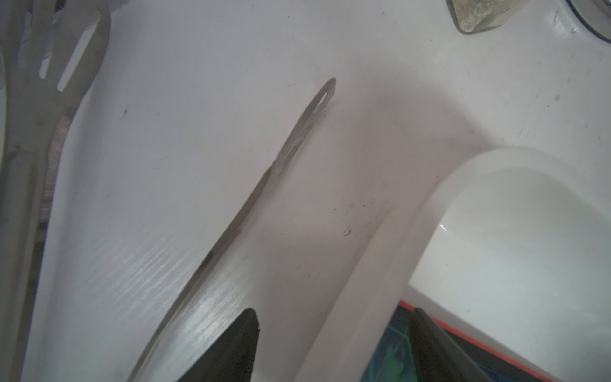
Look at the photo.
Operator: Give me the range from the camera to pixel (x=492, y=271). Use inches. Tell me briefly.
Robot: I'd say 5.8in.
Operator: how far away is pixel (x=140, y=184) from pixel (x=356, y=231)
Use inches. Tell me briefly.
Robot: approx 4.7in
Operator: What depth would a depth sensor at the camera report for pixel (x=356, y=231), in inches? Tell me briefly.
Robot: Estimated at 5.2in.
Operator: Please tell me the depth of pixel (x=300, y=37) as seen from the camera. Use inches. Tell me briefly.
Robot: Roughly 5.4in.
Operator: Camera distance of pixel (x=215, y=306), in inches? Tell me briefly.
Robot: The depth is 4.4in.
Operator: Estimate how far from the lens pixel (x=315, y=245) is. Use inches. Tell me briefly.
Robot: That's 5.0in.
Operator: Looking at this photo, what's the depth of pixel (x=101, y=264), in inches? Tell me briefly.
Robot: Approximately 4.0in.
